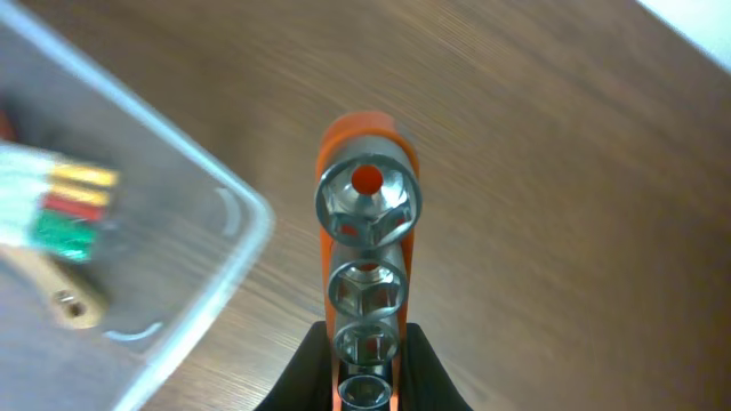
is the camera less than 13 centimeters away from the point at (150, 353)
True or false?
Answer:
False
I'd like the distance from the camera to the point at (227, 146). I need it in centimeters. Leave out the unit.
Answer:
30.2
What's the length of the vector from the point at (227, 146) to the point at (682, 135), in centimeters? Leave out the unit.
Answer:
45.7
